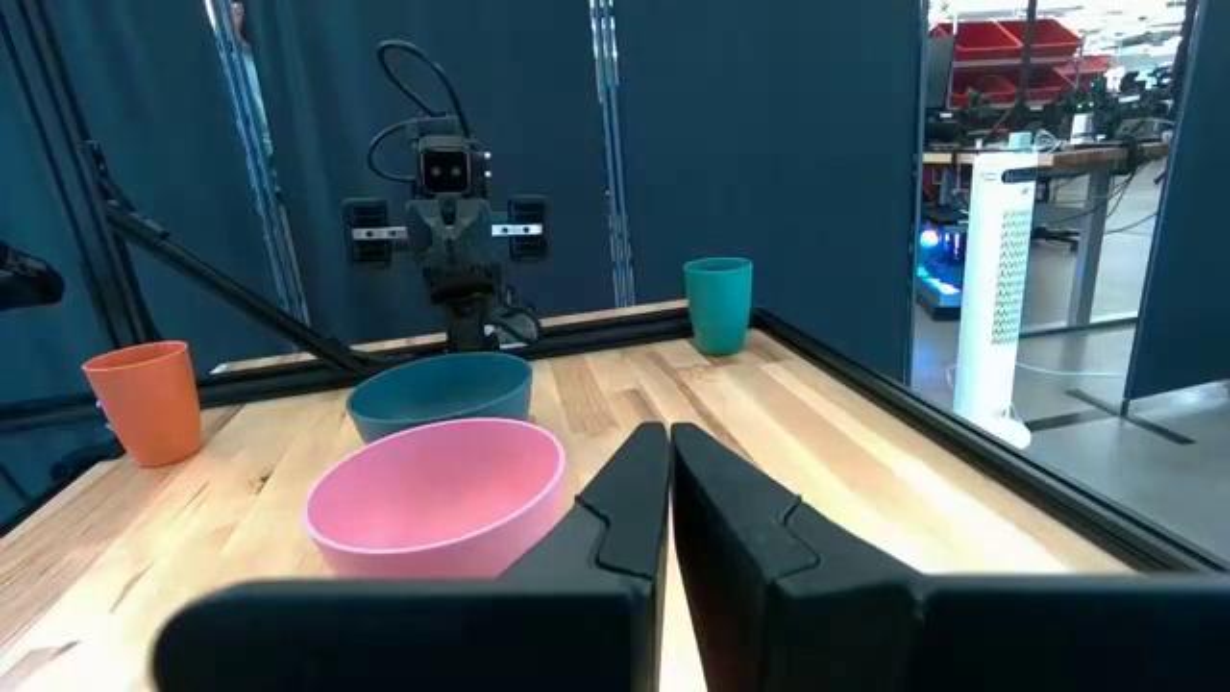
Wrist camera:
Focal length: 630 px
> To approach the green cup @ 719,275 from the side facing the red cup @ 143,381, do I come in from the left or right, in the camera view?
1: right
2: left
2: left
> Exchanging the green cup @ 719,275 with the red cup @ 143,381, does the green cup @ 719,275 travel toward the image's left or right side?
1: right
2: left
2: left
